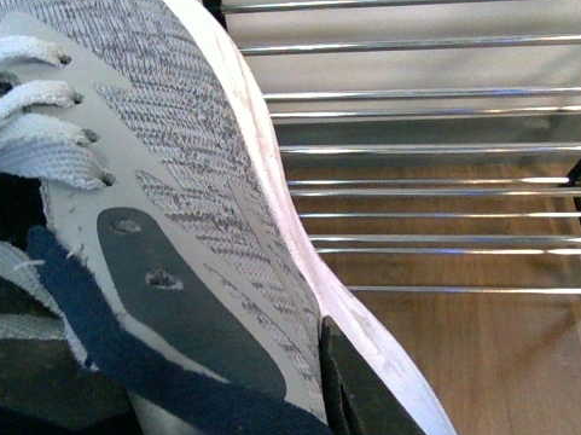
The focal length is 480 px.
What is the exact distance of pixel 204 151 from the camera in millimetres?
100

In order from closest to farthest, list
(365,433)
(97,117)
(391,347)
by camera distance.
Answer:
(365,433), (97,117), (391,347)

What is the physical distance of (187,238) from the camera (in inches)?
3.06

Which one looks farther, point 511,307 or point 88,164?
point 511,307

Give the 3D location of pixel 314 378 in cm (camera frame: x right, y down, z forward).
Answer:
(0.4, 2.6, 7.6)

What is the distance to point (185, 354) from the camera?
0.202ft

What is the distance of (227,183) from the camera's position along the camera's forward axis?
0.100 metres

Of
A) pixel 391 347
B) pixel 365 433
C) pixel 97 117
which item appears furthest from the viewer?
pixel 391 347

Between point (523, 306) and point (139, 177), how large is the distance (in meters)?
0.798

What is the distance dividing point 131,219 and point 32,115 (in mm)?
26

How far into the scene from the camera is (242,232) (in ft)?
0.298

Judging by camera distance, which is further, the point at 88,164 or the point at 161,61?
the point at 161,61

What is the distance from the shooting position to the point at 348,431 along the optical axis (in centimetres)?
6.8

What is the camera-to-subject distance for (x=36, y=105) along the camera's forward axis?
83 millimetres

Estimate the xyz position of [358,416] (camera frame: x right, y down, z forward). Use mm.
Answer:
(10, 28, 68)

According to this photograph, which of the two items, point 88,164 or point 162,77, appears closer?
point 88,164

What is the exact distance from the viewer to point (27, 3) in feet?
0.354

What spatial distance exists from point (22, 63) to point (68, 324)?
0.059 m

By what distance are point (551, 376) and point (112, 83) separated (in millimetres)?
784

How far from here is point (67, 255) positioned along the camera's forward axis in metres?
0.065

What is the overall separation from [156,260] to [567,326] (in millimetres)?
821

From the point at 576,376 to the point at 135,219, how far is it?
0.805 meters

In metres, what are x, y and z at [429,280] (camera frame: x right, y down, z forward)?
(0.207, 0.095, 0.733)
